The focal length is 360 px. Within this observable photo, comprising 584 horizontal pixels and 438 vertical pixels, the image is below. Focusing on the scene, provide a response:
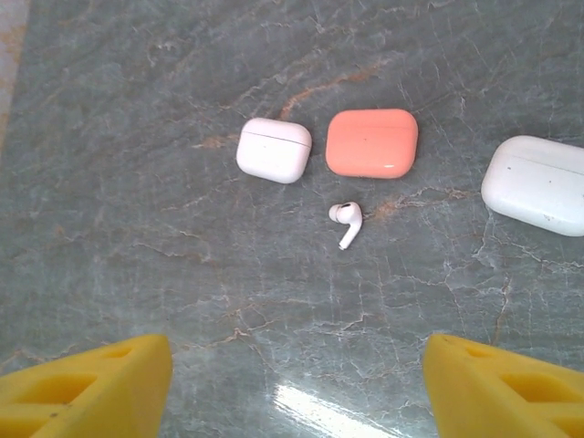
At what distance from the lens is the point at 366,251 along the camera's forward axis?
24.4 centimetres

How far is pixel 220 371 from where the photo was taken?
0.290m

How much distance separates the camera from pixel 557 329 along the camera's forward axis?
192 mm

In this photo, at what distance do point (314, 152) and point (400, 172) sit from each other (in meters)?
0.071

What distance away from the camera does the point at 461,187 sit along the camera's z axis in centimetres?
22.0

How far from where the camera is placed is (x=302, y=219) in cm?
26.8

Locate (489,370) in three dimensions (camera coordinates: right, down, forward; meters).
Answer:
(0.039, 0.031, 0.070)

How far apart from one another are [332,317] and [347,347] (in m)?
0.022

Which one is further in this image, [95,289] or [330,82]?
[95,289]

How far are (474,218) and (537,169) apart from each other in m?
0.044

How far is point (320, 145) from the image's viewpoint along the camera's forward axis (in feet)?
0.875

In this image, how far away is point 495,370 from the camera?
0.230ft

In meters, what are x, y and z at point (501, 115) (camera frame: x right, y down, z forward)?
(0.124, -0.061, 0.213)

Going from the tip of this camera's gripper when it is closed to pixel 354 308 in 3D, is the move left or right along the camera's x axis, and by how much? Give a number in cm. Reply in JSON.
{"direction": "right", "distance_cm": 4.0}

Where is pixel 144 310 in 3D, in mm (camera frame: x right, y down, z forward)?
(-143, 90, 336)

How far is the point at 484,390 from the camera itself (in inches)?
2.56

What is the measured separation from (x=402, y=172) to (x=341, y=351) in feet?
0.420

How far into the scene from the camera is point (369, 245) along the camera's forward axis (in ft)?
0.798

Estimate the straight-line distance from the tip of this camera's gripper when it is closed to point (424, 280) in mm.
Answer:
155

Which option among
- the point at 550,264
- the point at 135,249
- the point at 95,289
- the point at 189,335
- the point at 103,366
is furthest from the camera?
the point at 95,289

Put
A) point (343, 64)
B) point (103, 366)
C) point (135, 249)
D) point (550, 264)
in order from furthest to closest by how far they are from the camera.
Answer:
point (135, 249) → point (343, 64) → point (550, 264) → point (103, 366)

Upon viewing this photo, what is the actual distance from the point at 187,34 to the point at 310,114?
16.8cm

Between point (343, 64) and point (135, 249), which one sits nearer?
point (343, 64)

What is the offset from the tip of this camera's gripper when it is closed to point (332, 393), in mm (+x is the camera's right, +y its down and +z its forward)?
(25, 88, 152)

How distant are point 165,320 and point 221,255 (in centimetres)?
8.6

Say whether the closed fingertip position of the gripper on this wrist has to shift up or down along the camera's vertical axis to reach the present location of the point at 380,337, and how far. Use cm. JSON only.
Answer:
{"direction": "down", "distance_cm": 4.4}

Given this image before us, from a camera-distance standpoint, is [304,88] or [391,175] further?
[304,88]
